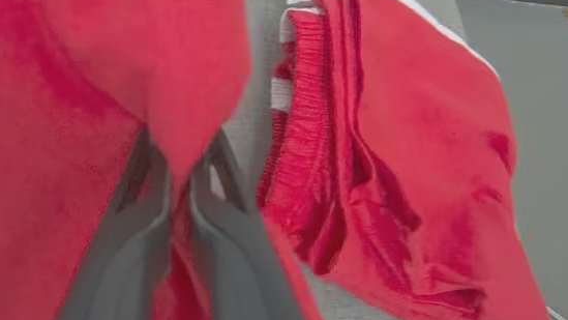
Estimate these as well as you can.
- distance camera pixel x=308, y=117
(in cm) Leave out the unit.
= 20.6
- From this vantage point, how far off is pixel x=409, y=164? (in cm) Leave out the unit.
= 21.3
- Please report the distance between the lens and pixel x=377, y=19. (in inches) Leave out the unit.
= 8.9
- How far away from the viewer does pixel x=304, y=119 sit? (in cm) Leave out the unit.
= 20.6
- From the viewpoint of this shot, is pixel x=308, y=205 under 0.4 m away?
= yes
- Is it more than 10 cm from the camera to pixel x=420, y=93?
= yes
